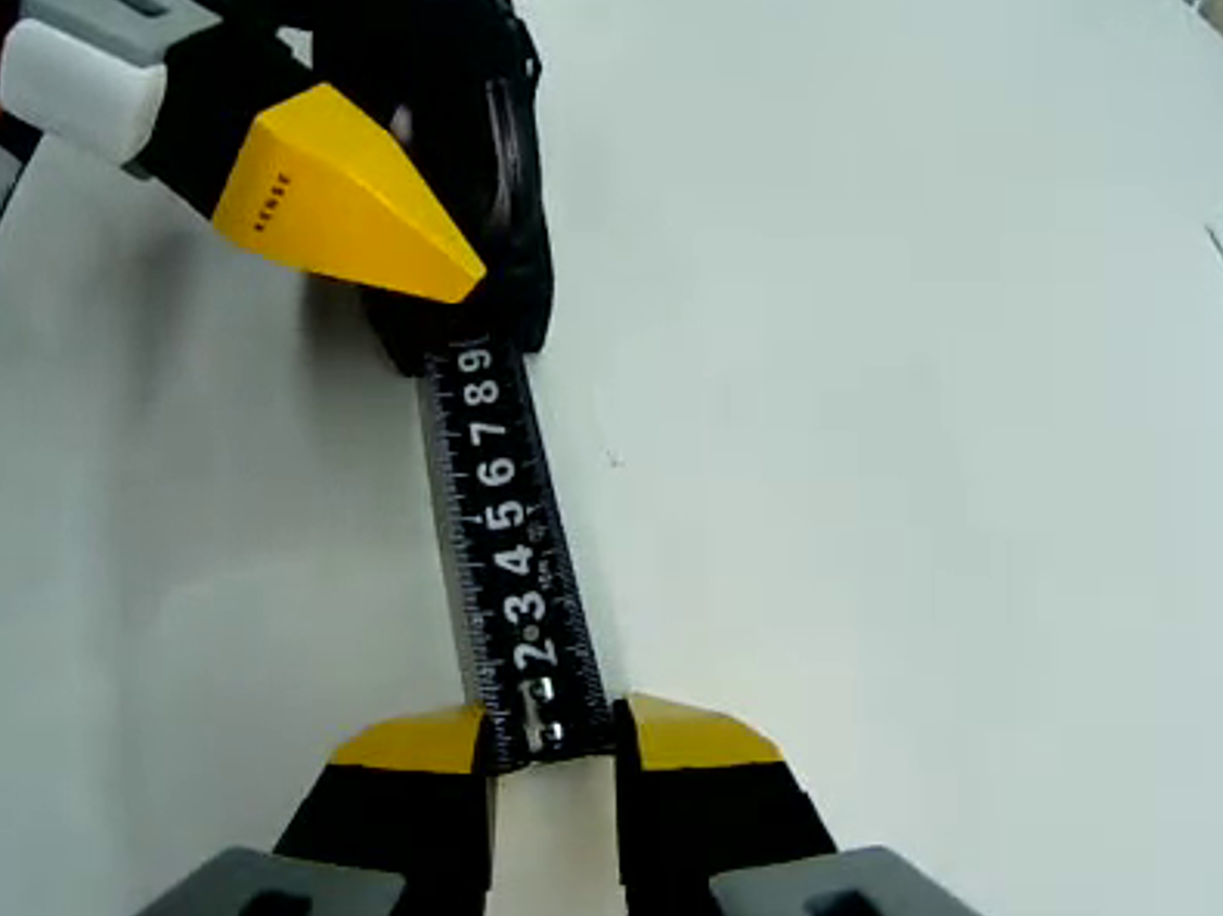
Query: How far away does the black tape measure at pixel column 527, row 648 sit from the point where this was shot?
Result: Roughly 11.9 cm from the viewpoint.
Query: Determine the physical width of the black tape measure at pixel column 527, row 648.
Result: Looks like 2.3 cm.
